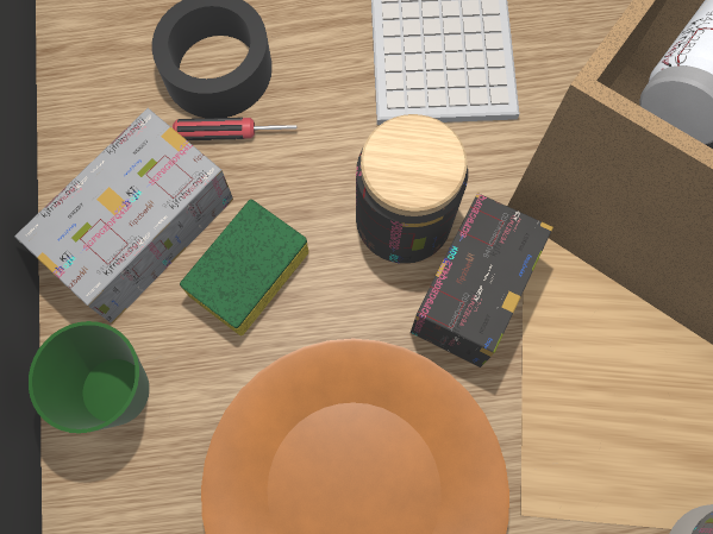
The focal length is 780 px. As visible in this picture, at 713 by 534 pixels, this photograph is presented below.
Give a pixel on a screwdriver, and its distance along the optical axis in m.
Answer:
[220,129], 0.709 m

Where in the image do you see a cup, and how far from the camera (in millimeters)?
[87, 378], 657 millimeters

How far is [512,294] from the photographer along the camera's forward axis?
2.006 feet

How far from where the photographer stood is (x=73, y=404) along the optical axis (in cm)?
63.0

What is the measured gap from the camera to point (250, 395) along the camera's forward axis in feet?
2.109

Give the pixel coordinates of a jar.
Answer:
(410, 187)

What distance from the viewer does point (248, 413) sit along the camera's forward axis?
64.0 cm

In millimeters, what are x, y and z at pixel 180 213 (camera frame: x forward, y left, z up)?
(636, 145, 44)

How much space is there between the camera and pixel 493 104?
72.1cm

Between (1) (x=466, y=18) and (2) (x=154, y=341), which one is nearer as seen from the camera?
(2) (x=154, y=341)

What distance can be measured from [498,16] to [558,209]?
222mm

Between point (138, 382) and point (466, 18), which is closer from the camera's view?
point (138, 382)

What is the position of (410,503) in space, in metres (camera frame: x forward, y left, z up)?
(0.630, -0.043, -0.190)

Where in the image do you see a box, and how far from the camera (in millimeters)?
(481, 281), 614 millimeters

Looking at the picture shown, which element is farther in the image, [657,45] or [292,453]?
[657,45]

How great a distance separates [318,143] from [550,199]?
22.0cm

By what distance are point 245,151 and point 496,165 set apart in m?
0.232

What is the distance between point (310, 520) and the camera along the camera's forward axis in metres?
0.626

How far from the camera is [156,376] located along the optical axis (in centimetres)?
66.2

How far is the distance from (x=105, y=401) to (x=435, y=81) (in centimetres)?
41.1

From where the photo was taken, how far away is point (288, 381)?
2.129ft
